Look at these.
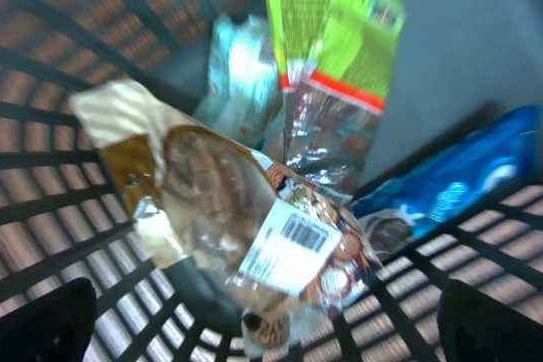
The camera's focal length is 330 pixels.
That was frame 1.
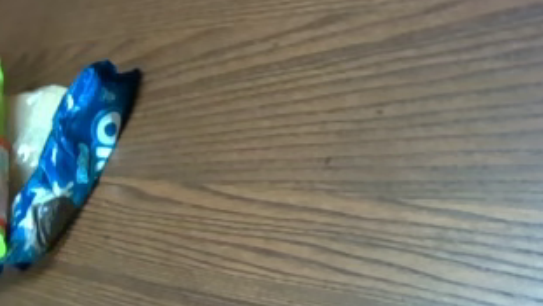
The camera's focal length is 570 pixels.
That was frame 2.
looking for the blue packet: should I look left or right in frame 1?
right
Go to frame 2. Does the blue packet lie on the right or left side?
left
